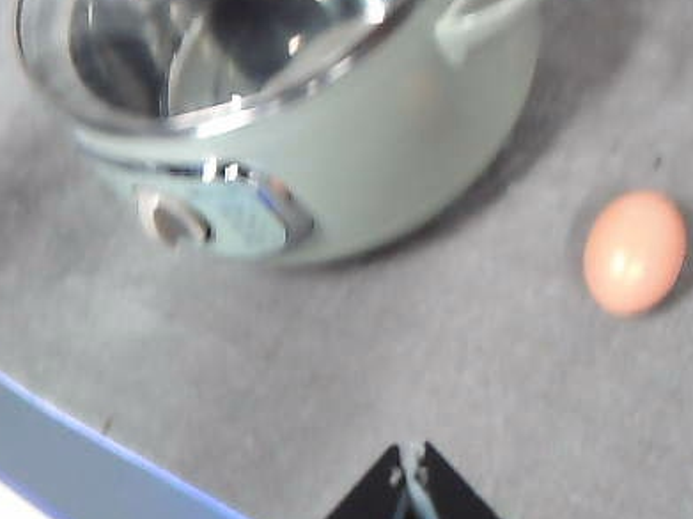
Which way, and how far, should the hand shift sideways to be centered on the lid @ x=178, y=7?
Answer:
13.9 cm to the left
Which way, and how far, should the hand shift sideways to be centered on the egg @ x=638, y=238?
Answer:
10.1 cm to the right
How far away along the pointing direction is the lid @ x=178, y=7 from the gripper fingertips?
Answer:
40.0 cm
Give me the range from the camera to the egg @ x=638, y=238.
Answer:
35.2 cm
